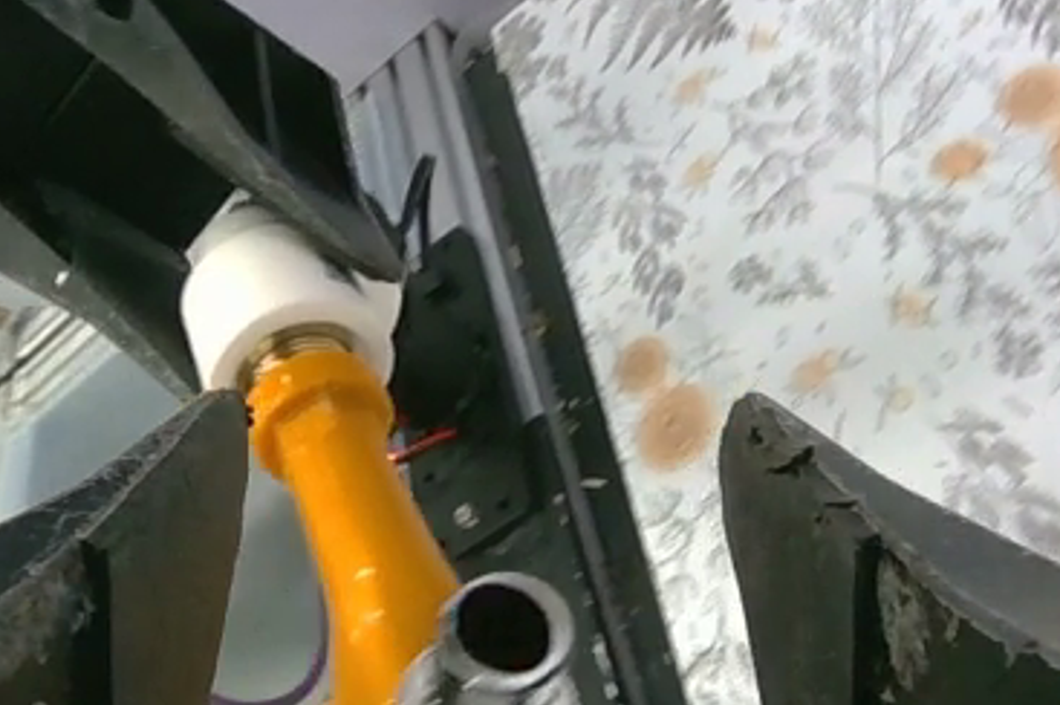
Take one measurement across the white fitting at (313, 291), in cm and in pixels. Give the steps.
Physical size ≈ 4.4 cm
Edge pixels: (183, 291), (400, 291)
Apparent size = 400 − 183 = 217 px
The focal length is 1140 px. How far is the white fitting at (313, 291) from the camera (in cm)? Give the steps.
Distance from the camera = focal length × physical size / apparent size = 1140 × 4.4 / 217 = 23.1 cm
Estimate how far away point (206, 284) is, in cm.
22.5
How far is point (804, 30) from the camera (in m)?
0.557
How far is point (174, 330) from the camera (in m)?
0.238
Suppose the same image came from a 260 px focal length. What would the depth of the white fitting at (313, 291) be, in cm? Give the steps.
Distance from the camera = focal length × physical size / apparent size = 260 × 4.4 / 217 = 5.3 cm
